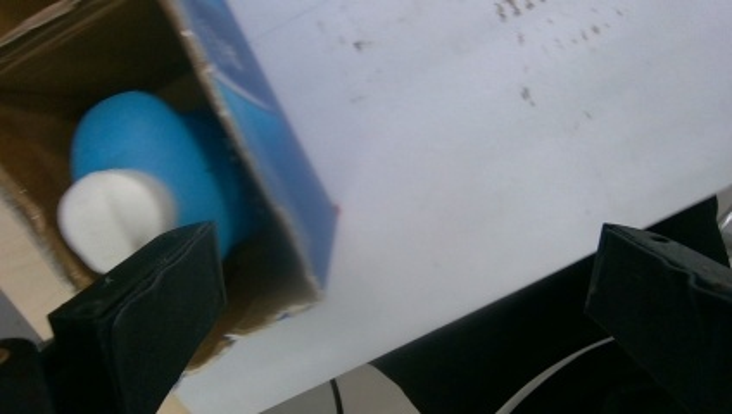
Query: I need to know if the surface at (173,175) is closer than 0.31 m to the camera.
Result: Yes.
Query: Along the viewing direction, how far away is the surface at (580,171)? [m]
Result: Roughly 0.330 m.
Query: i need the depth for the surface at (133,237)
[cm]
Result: Roughly 12.1 cm.
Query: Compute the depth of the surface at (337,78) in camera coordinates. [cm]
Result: Estimated at 30.1 cm.
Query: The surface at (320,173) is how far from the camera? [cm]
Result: 31.5 cm from the camera.
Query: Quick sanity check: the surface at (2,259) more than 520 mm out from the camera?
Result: No.
